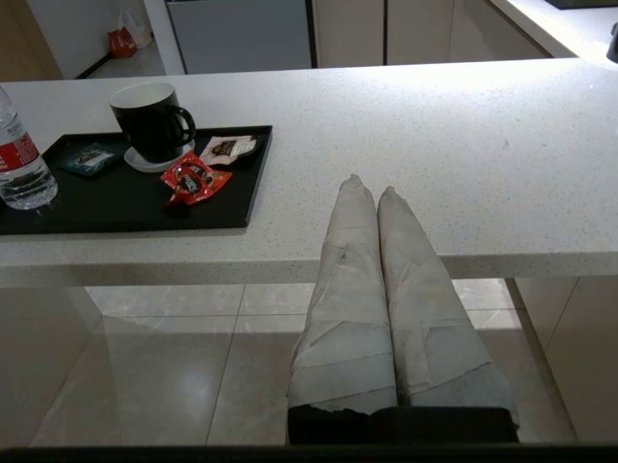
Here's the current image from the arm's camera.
Distance from the red sachet at pixel (192, 184) to pixel (389, 94), in inches?
16.8 inches.
Depth comparison between the red sachet at pixel (192, 184) and pixel (81, 384): which is farther?
Pixel (81, 384).
What's the distance to pixel (586, 420) from the camera position, in inches?
39.8 inches.
